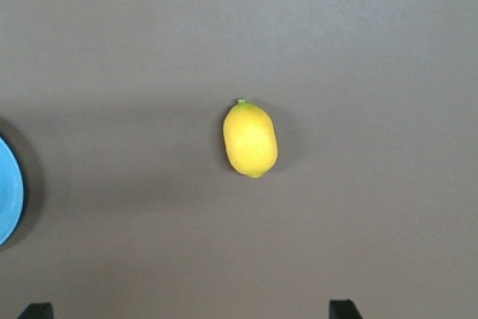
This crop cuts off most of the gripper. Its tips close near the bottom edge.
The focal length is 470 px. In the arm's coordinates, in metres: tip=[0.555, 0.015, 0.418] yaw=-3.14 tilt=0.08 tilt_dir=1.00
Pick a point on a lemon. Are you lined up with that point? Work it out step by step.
Lemon: pixel (249, 129)
Spot straight below the gripper: (225, 128)
Error right in the picture ≈ 0.027 m
Error up in the picture ≈ 0.001 m
Picture right, in the arm's axes = (cos(yaw), sin(yaw)) = (cos(-3.14), sin(-3.14)) = (-1.000, -0.002)
Picture up, in the arm's axes = (-sin(yaw), cos(yaw)) = (0.002, -1.000)
Move = error right × picture right + error up × picture up = 0.027 × (-1.000, -0.002) + 0.001 × (0.002, -1.000) = (-0.027, -0.001) m
New position = tip + move = (0.555, 0.015) + (-0.027, -0.001) = (0.528, 0.014) m
Distance to move = √((-0.027)² + (-0.001)²) = 0.027 m
Lined up (within 0.02 m)? 0.027 ≥ 0.02, so no
